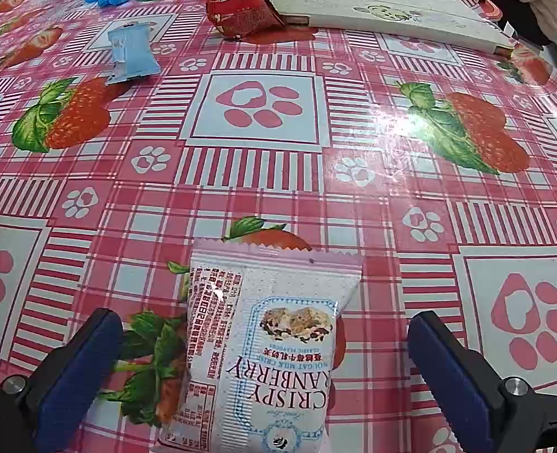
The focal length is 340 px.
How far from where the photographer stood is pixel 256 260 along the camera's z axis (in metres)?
0.11

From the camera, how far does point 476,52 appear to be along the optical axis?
0.813 ft

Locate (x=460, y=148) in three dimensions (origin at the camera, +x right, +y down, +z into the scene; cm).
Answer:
(10.2, -4.2, 16.8)

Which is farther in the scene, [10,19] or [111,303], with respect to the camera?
[10,19]

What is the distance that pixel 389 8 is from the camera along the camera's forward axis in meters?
0.26

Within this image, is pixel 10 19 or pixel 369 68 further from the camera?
pixel 10 19

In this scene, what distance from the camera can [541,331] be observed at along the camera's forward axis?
109mm

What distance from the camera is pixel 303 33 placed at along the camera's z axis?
238mm

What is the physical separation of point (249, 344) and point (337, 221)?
67mm

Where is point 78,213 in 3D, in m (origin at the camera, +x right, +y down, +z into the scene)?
(-0.090, -0.005, 0.136)

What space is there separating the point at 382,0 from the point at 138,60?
0.811 feet

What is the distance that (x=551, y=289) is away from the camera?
0.12 m

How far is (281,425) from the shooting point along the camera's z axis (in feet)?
0.26

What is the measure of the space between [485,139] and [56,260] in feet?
0.77

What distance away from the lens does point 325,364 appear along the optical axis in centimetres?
8.8

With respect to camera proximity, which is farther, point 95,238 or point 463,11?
point 463,11

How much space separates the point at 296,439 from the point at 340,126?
14.6 centimetres

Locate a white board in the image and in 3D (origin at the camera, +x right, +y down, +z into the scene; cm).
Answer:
(377,1), at (10.0, -22.1, 27.5)
